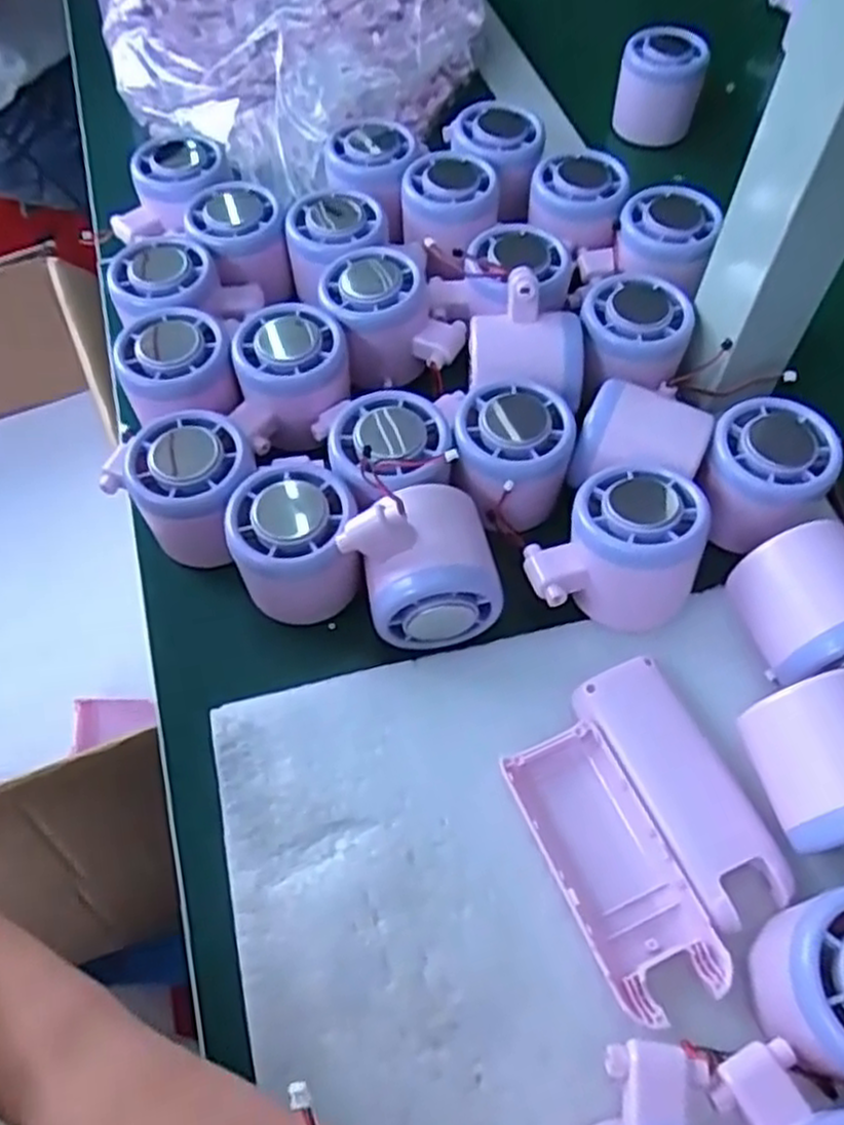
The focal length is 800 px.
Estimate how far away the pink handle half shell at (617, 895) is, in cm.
30.7
